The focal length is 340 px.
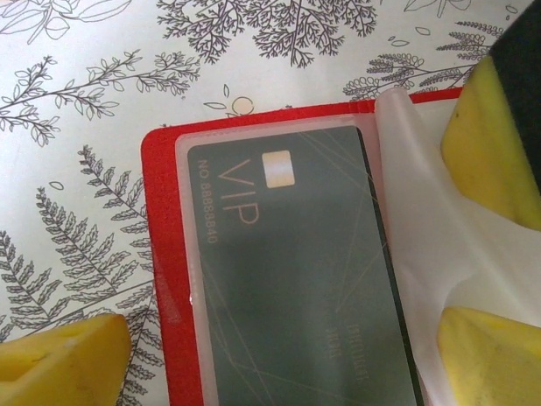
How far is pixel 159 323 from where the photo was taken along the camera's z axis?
103 mm

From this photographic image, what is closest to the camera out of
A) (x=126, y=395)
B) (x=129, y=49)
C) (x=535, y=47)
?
(x=535, y=47)

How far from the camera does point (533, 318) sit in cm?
9.1

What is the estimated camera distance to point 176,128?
0.116m

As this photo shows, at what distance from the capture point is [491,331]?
0.242 ft

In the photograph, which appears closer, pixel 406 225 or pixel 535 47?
pixel 535 47

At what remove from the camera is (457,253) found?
0.095 meters

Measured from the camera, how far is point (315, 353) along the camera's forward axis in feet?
0.306

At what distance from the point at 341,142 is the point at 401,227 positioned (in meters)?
0.031

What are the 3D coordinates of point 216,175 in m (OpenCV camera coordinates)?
(-0.016, -0.008, 0.105)

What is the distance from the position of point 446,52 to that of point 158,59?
0.344ft

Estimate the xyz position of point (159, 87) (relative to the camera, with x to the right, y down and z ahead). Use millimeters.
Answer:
(-40, -41, 122)

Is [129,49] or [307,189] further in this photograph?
[129,49]

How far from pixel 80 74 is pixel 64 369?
10.2 centimetres

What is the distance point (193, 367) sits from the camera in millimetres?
97

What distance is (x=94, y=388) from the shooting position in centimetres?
7.8

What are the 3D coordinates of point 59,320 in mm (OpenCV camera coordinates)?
(-65, 36, 105)

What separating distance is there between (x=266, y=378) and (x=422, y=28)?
0.426 feet

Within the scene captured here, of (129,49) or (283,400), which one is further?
(129,49)

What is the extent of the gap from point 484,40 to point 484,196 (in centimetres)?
7.7

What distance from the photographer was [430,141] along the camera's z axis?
0.101 metres

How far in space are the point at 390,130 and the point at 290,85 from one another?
1.53 inches

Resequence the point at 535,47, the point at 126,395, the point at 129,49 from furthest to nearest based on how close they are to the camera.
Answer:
the point at 129,49
the point at 126,395
the point at 535,47
